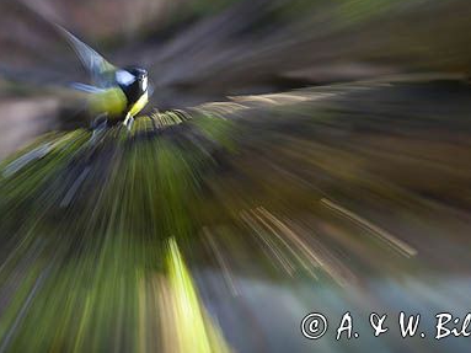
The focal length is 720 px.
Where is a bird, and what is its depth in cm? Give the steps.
Pixel: (111, 85)
Endpoints: (54, 23), (137, 113)
Span in the image = sqrt((137 - 54)^2 + (113 - 23)^2) = 122 px
Real span ≈ 10.5 cm
Depth = focal length * real span / span in the image = 720 * 10.5 / 122 = 62.0 cm
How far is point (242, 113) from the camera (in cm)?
60.8
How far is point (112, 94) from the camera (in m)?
0.621
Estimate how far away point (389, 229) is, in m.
0.540
